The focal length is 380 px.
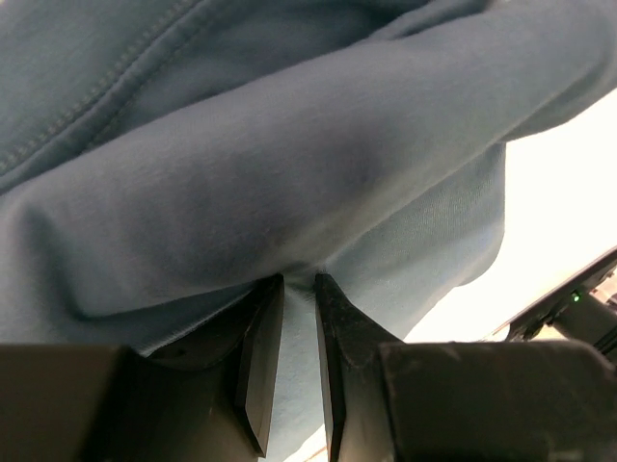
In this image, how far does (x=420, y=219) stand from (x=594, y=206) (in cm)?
26.3

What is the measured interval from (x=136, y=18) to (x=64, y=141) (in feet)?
0.114

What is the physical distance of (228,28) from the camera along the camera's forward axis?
0.307 feet

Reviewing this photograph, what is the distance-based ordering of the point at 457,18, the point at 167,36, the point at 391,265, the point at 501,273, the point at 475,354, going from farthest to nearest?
1. the point at 501,273
2. the point at 391,265
3. the point at 457,18
4. the point at 167,36
5. the point at 475,354

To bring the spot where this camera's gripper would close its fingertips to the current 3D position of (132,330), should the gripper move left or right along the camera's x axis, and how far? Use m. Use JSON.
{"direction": "left", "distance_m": 0.051}

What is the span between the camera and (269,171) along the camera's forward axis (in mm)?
98

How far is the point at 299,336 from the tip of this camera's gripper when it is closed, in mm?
26

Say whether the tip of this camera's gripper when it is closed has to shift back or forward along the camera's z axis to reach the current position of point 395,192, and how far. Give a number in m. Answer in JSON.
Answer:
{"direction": "back", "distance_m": 0.036}

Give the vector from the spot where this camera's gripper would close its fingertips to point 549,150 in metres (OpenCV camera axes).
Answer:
(0.141, -0.065, 0.062)

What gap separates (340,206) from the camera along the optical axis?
4.22 inches

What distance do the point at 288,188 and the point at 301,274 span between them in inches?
1.77

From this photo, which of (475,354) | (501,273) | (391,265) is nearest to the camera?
(475,354)

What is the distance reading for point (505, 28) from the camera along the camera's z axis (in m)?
0.108

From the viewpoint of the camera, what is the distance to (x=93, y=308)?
108 millimetres

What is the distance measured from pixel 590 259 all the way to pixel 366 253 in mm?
432

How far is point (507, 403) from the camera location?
1.18 inches

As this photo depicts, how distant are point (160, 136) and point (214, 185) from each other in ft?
0.058

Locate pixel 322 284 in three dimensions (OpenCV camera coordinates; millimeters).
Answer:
(4, 16, 123)

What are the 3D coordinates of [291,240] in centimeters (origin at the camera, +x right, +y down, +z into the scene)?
(-0.6, 0.1, 11.0)

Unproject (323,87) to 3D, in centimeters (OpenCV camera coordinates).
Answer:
(0.3, -4.0, 10.0)

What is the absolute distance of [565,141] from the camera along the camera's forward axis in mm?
213

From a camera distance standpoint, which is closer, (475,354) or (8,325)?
(475,354)

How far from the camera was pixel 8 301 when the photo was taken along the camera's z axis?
3.89 inches

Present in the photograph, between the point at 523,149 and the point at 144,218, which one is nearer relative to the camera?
the point at 144,218

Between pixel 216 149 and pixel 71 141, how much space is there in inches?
1.42

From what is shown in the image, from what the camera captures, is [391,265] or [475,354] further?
[391,265]

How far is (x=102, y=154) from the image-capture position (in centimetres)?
9.2
